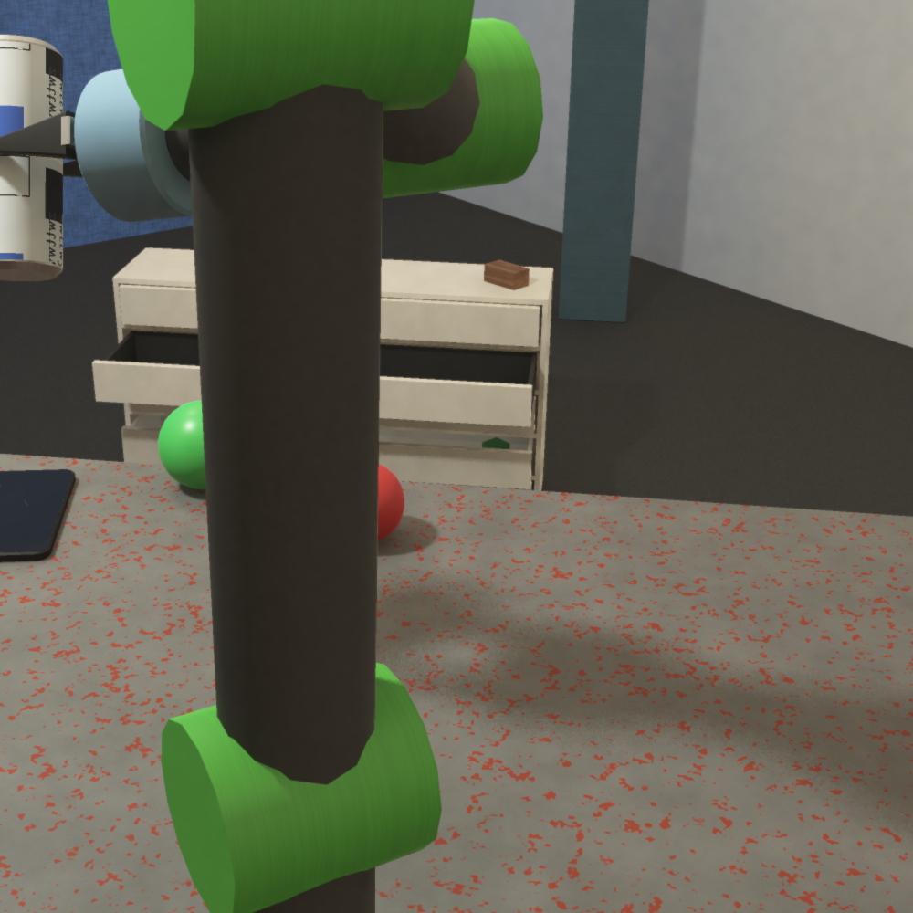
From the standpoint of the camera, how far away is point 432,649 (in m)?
0.945

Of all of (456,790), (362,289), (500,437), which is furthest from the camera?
(500,437)

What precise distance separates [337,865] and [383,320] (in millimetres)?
1976

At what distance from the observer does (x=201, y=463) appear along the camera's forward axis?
112.0 cm

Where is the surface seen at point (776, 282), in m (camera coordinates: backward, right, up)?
(-3.847, 0.887, 0.482)

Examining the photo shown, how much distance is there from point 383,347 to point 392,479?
4.930ft

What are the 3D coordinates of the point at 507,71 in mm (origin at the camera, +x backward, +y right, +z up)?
(-682, 25, 189)

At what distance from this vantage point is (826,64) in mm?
3543

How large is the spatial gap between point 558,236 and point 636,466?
5.654 ft

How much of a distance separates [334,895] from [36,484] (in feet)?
2.182

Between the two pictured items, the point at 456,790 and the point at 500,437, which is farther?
the point at 500,437

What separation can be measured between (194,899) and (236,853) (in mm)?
218

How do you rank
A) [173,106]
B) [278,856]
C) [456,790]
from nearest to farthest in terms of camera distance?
[173,106] < [278,856] < [456,790]

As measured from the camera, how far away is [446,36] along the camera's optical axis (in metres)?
0.431

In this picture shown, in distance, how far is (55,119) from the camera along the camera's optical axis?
2.468 ft

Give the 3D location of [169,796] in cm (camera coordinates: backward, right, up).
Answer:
(-59.4, -12.3, -14.6)

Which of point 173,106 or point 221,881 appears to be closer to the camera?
point 173,106

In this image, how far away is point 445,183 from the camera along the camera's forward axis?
2.289 feet

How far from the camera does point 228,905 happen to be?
54.4cm

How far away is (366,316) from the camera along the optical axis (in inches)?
18.61

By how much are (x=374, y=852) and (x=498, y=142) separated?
345 mm

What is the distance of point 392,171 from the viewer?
2.196ft

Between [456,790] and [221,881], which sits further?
[456,790]
